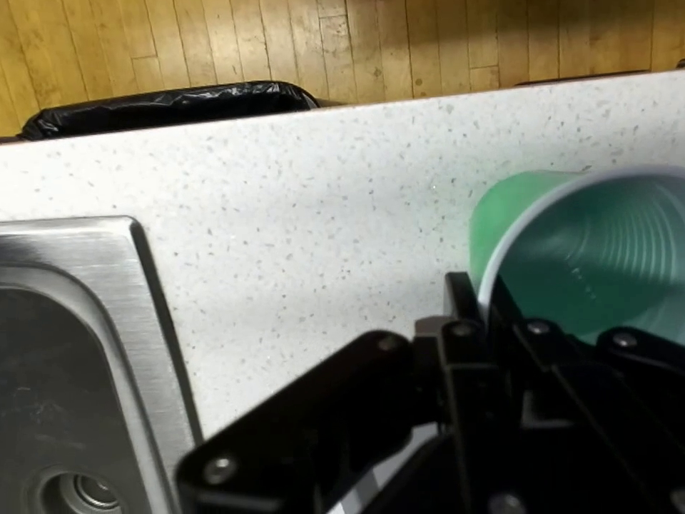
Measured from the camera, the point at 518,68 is 102.3 cm away.
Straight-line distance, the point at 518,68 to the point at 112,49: 85.3 cm.
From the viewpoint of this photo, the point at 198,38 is 110.7 cm away.
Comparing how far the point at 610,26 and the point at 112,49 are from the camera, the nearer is the point at 610,26.
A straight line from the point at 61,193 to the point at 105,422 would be 29.4 cm long.
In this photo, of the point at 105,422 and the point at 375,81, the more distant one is the point at 375,81.
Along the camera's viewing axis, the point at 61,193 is 28.9 cm out.
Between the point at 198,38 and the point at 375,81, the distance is 38.1 cm.
